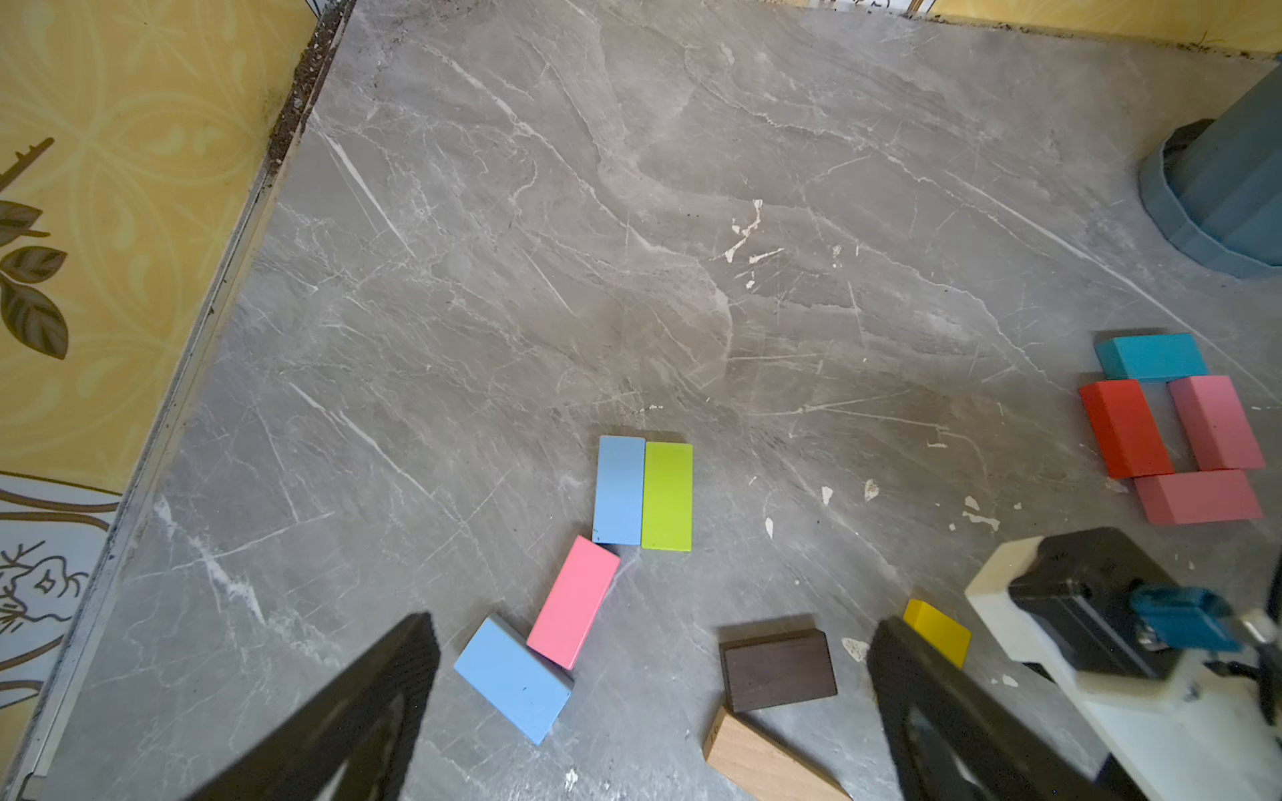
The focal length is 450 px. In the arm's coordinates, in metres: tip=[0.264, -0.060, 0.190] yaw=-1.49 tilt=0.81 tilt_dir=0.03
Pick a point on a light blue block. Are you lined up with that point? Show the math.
Light blue block: pixel (509, 674)
Where the gripper would land if it went straight down: (629, 587)
Offset right in the image ≈ -0.065 m
Offset up in the image ≈ -0.040 m
Image right, in the arm's axes = (cos(yaw), sin(yaw)) = (cos(-1.49), sin(-1.49)) = (0.081, -0.997)
Image up, in the arm's axes = (-sin(yaw), cos(yaw)) = (0.997, 0.081)
Move = offset right × image right + offset up × image up = -0.065 × (0.081, -0.997) + (-0.040) × (0.997, 0.081) = (-0.045, 0.062) m
Goal = tip + move = (0.264, -0.060) + (-0.045, 0.062) = (0.219, 0.002) m
Distance to move = √((-0.045)² + 0.062²) = 0.077 m
Lined up (within 0.02 m)? 0.077 ≥ 0.02, so no
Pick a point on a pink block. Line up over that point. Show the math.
Pink block: pixel (576, 596)
Where the gripper would land if it went straight down: (629, 587)
Offset right in the image ≈ -0.030 m
Offset up in the image ≈ -0.004 m
Image right, in the arm's axes = (cos(yaw), sin(yaw)) = (cos(-1.49), sin(-1.49)) = (0.081, -0.997)
Image up, in the arm's axes = (-sin(yaw), cos(yaw)) = (0.997, 0.081)
Move = offset right × image right + offset up × image up = -0.030 × (0.081, -0.997) + (-0.004) × (0.997, 0.081) = (-0.006, 0.030) m
Goal = tip + move = (0.264, -0.060) + (-0.006, 0.030) = (0.258, -0.030) m
Distance to move = √((-0.006)² + 0.030²) = 0.031 m
Lined up before the move (within 0.02 m)? 0.031 ≥ 0.02, so no
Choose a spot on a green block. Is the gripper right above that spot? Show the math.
Green block: pixel (670, 460)
Where the gripper would land if it went straight down: (629, 587)
Offset right in the image ≈ 0.025 m
Offset up in the image ≈ 0.069 m
Image right, in the arm's axes = (cos(yaw), sin(yaw)) = (cos(-1.49), sin(-1.49)) = (0.081, -0.997)
Image up, in the arm's axes = (-sin(yaw), cos(yaw)) = (0.997, 0.081)
Move = offset right × image right + offset up × image up = 0.025 × (0.081, -0.997) + 0.069 × (0.997, 0.081) = (0.071, -0.019) m
Goal = tip + move = (0.264, -0.060) + (0.071, -0.019) = (0.335, -0.079) m
Distance to move = √(0.071² + (-0.019)²) = 0.073 m
Lined up (within 0.02 m)? 0.073 ≥ 0.02, so no
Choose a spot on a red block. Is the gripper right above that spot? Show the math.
Red block: pixel (1124, 424)
Where the gripper would land if it went straight down: (629, 587)
Offset right in the image ≈ 0.330 m
Offset up in the image ≈ 0.092 m
Image right, in the arm's axes = (cos(yaw), sin(yaw)) = (cos(-1.49), sin(-1.49)) = (0.081, -0.997)
Image up, in the arm's axes = (-sin(yaw), cos(yaw)) = (0.997, 0.081)
Move = offset right × image right + offset up × image up = 0.330 × (0.081, -0.997) + 0.092 × (0.997, 0.081) = (0.118, -0.322) m
Goal = tip + move = (0.264, -0.060) + (0.118, -0.322) = (0.382, -0.382) m
Distance to move = √(0.118² + (-0.322)²) = 0.343 m
Lined up (within 0.02 m)? 0.343 ≥ 0.02, so no
